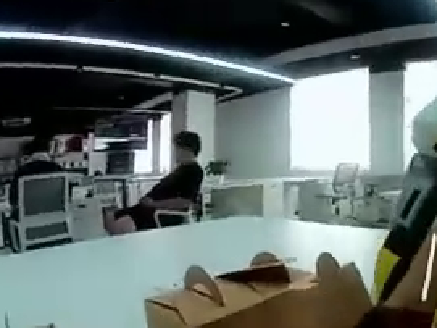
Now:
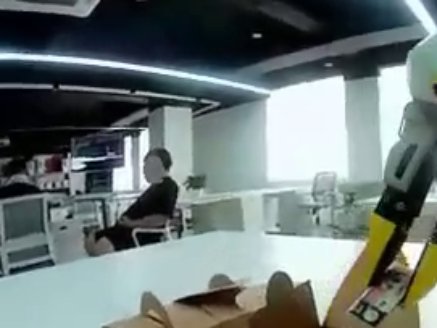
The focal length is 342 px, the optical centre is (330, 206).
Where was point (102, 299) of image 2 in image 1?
[130, 276]
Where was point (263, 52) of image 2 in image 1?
[290, 41]
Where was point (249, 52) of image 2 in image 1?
[275, 41]
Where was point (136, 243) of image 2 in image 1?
[157, 224]
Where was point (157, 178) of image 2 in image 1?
[181, 161]
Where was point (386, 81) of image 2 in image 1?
[411, 75]
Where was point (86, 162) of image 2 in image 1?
[108, 142]
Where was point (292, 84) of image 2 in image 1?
[317, 74]
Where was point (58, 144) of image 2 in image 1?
[82, 124]
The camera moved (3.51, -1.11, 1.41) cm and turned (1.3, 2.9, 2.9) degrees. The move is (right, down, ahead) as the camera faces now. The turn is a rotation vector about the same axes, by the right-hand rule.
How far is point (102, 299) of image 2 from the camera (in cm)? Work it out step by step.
In image 1: (130, 276)
Lens distortion: too large to triangulate
Estimated depth ≈ 56.0 cm
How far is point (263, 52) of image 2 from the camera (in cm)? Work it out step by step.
In image 1: (290, 41)
Lens distortion: too large to triangulate
Estimated depth ≈ 413.4 cm
